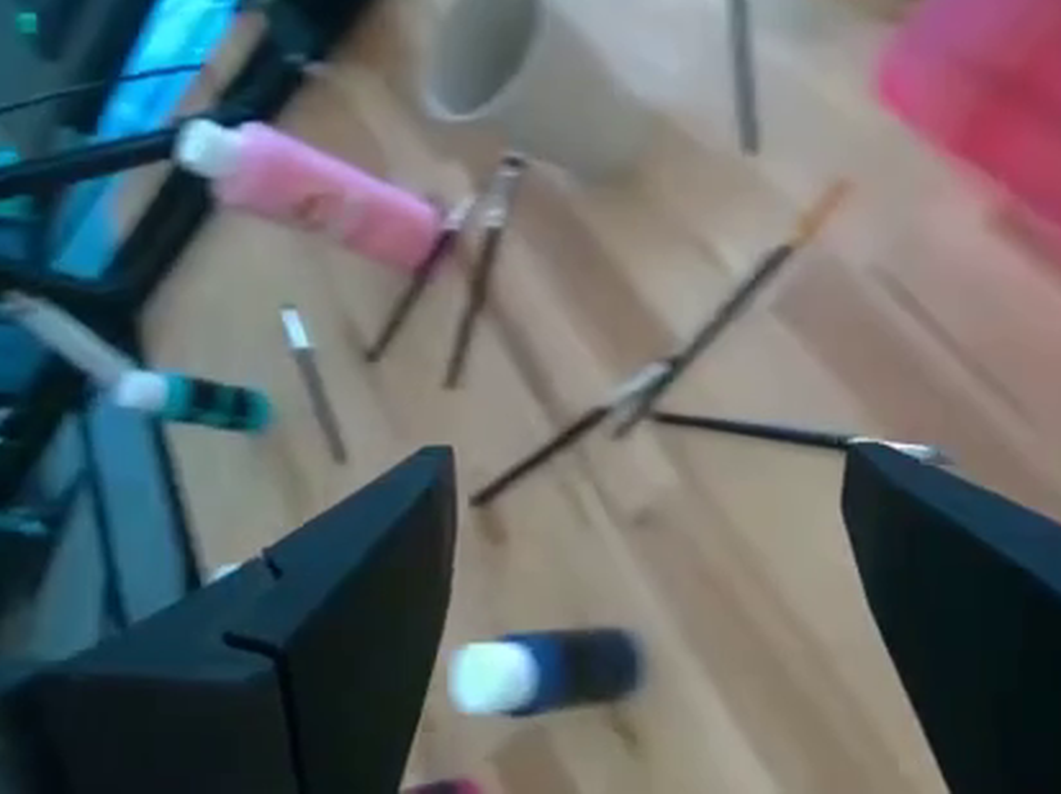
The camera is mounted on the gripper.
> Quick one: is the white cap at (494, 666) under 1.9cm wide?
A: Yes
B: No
B
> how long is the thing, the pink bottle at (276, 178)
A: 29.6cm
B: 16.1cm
B
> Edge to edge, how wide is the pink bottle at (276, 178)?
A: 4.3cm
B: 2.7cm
A
